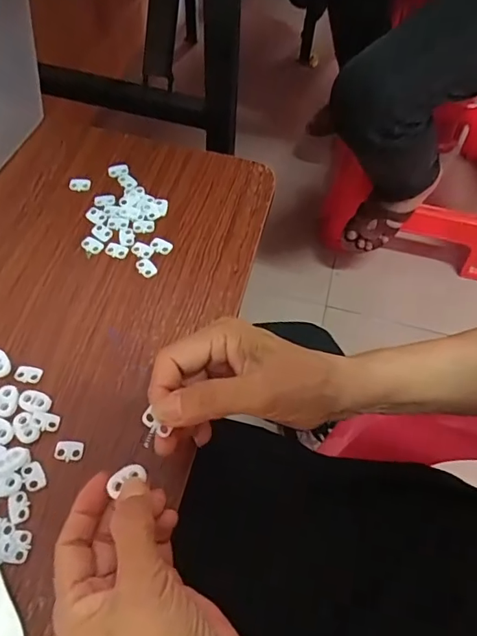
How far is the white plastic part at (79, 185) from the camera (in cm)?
46.1
